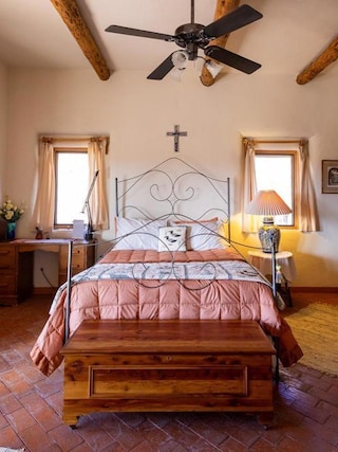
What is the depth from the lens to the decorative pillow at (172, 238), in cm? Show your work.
Opposite edges: (157, 238), (187, 238)
Actual span across the view: about 34.1 cm
Span in pixels = 187 - 157 = 30 px
Focal length: about 280 px
Depth = focal length * actual span / span in pixels = 280 * 34.1 / 30 = 318.3 cm
